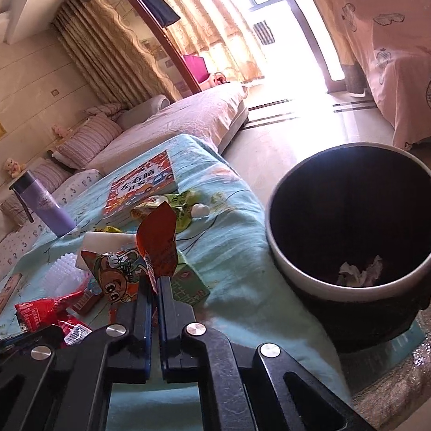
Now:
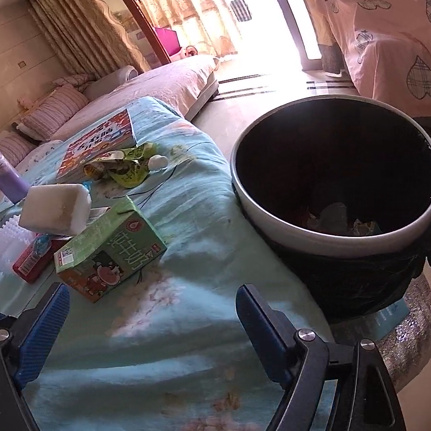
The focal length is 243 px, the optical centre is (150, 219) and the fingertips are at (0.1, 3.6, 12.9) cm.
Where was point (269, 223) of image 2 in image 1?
[296, 275]
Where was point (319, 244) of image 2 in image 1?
[336, 294]
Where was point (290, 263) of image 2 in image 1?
[311, 308]
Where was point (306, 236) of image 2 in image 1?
[326, 288]
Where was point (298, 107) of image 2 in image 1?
[325, 159]
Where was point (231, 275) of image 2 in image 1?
[264, 318]
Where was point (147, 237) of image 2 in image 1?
[195, 284]
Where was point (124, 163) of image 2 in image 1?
[169, 209]
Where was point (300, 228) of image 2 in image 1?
[322, 282]
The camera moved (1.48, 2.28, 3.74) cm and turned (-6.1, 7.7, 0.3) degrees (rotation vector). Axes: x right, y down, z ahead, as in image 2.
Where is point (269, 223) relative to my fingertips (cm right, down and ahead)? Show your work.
In image 1: (296, 275)
Lens distortion: too large to triangulate
Depth by eye ≈ 14.3 cm
Right of the camera ≈ 7.6 cm
Down from the camera ≈ 0.3 cm
From the fingertips = (right, down, depth) − fingertips = (7.6, 0.3, 14.3) − (0.1, 3.6, 12.9) = (7.5, -3.3, 1.4) cm
Would closing now pinch that exact spot? no
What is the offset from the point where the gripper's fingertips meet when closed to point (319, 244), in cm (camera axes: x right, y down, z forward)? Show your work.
In image 1: (336, 294)
Lens distortion: too large to triangulate
Depth by eye ≈ 11.3 cm
Right of the camera ≈ 9.6 cm
Down from the camera ≈ 1.4 cm
From the fingertips = (right, down, depth) − fingertips = (9.6, 1.4, 11.3) − (0.1, 3.6, 12.9) = (9.5, -2.2, -1.6) cm
Would closing now pinch that exact spot? no
